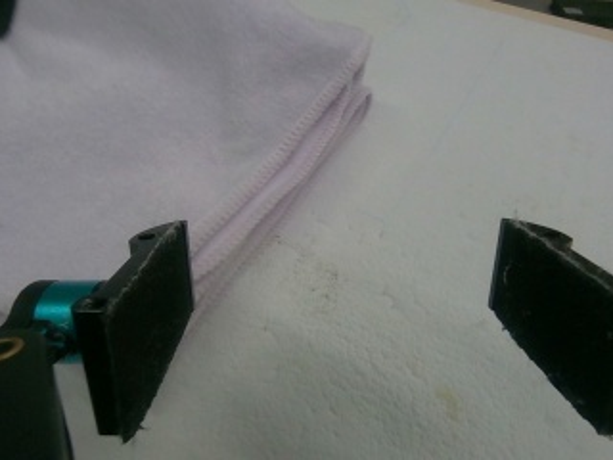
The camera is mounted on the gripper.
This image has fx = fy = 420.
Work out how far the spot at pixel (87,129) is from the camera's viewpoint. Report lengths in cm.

20.7 cm.

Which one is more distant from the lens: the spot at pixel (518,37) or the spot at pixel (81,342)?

The spot at pixel (518,37).

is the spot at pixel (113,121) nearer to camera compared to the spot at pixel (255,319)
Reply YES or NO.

NO.

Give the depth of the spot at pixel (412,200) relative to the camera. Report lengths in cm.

19.1 cm.

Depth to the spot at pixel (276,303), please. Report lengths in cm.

15.4 cm.

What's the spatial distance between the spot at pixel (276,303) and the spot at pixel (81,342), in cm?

9.5 cm.

